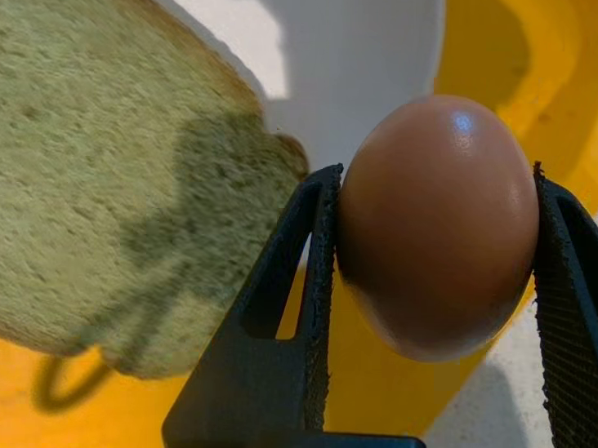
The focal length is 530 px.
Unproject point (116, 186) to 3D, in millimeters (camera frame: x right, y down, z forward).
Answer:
(-50, -11, 158)

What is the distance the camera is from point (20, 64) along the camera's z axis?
0.15 meters

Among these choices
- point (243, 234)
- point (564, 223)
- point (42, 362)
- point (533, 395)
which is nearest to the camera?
point (564, 223)

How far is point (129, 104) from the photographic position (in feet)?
0.51

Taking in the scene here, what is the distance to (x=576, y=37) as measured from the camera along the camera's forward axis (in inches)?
8.27

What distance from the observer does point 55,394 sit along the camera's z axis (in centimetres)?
20.8

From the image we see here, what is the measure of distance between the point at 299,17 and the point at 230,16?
0.02 meters

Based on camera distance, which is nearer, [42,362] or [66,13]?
[66,13]

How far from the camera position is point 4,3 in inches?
5.58

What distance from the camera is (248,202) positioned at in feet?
0.55

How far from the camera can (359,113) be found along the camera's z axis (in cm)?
19.9

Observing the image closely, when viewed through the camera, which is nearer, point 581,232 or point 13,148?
point 581,232

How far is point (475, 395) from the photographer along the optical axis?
0.838 feet

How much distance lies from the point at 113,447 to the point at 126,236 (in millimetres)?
103

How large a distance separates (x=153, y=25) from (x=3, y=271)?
0.08 meters

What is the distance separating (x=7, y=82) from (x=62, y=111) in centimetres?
1.4

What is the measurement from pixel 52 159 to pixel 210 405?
4.12 inches

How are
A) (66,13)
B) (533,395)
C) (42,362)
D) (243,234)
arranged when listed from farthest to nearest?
(533,395) > (42,362) > (243,234) > (66,13)

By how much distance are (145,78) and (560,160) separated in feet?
0.53

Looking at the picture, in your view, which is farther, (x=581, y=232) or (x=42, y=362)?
(x=42, y=362)

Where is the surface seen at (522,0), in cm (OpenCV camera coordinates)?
(9.2, -9.2, 20.1)

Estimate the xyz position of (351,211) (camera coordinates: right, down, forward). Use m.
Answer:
(0.011, -0.002, 0.102)

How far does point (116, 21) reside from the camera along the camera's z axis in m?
0.15
